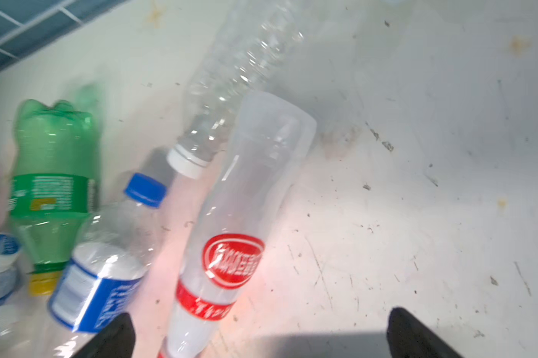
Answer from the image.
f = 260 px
### Turning the camera which way, right or left, would fail to move the green bottle located at column 54, row 174 toward the centre of the frame?
Right

### If the photo were rotated 180 degrees, which side would the green bottle located at column 54, row 174 end up on, left or right?
Right

